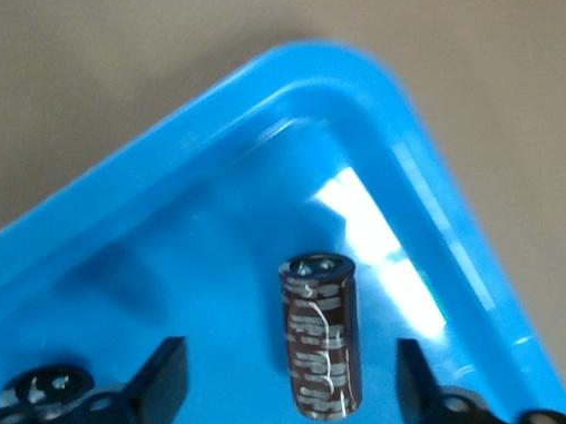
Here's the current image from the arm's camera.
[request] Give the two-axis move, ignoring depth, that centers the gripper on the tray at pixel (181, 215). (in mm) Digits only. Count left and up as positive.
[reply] [41, 59]
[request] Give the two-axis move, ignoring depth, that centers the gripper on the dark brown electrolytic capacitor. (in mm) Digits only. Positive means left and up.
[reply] [-11, 17]
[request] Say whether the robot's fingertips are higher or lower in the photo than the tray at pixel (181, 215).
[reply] lower
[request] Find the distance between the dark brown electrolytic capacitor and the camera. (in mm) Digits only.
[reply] 153
